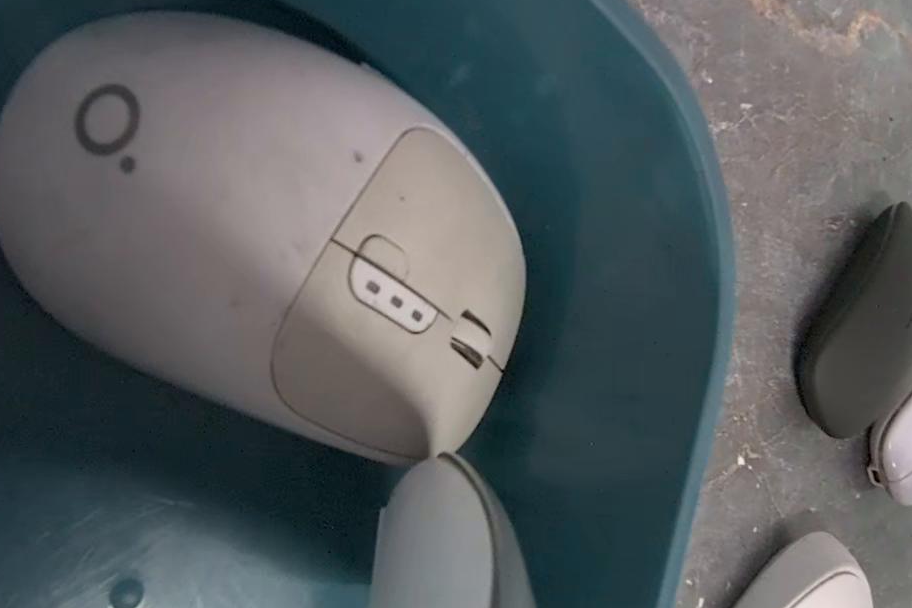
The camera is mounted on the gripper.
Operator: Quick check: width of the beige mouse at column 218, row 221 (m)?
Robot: 0.058
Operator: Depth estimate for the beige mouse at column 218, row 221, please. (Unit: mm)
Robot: 104
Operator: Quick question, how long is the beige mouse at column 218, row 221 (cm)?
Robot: 9.7
